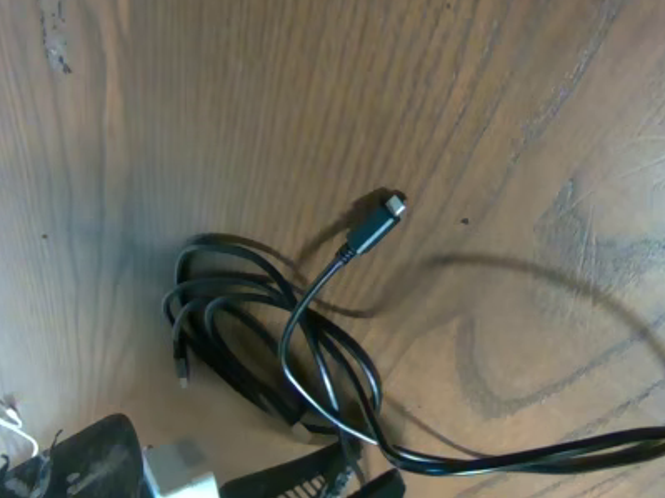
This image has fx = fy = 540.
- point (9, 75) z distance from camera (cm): 30.1
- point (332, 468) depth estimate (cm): 31.2
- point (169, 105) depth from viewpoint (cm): 24.6
